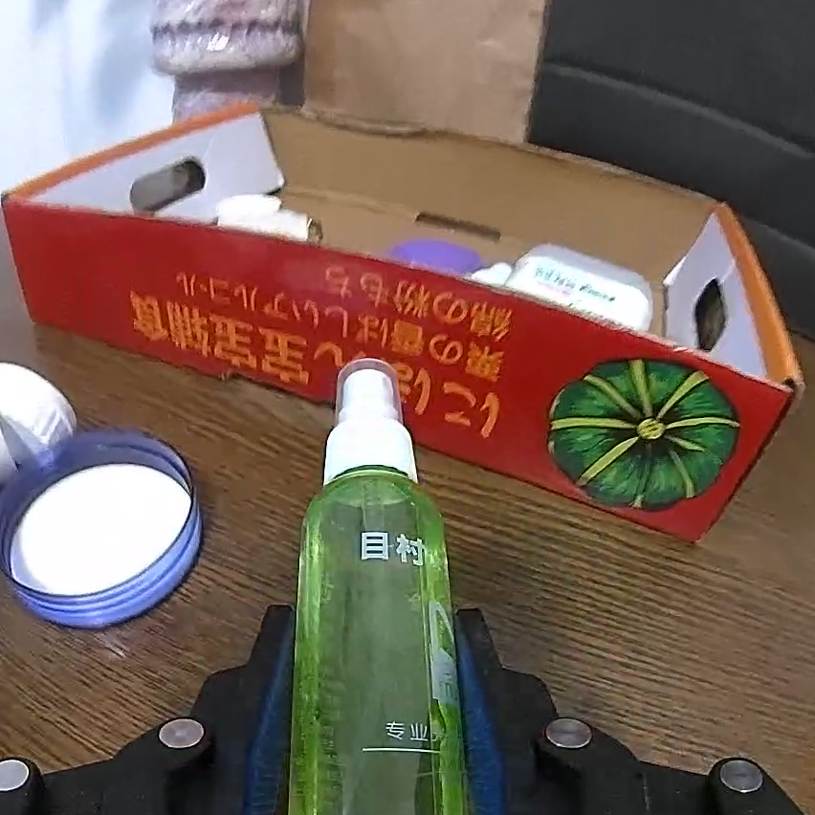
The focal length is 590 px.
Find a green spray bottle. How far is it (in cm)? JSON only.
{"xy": [380, 781], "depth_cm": 8.3}
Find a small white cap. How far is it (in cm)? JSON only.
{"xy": [369, 436], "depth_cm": 13.7}
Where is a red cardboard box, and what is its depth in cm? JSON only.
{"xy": [646, 428], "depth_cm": 16.2}
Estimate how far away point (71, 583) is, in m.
0.15
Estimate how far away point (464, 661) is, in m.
0.10
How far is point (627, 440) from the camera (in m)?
0.17
